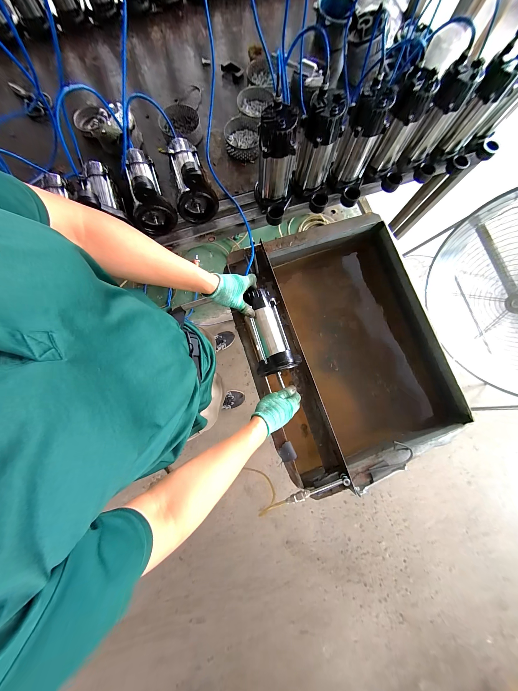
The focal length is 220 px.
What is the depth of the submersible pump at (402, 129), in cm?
65.1
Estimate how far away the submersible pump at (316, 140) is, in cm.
62.9
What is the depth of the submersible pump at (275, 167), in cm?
61.7
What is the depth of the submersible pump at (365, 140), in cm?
63.9
